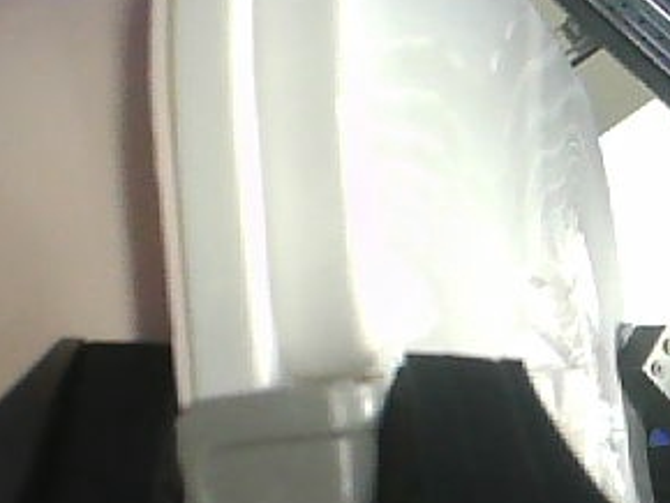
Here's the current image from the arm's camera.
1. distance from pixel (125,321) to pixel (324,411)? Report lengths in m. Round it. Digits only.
0.04
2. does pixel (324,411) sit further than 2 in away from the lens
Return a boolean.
True
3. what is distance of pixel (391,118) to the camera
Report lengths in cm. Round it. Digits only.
13
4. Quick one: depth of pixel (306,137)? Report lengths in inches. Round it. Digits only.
5
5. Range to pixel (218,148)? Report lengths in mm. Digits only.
118
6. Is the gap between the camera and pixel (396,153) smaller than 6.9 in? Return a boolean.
True
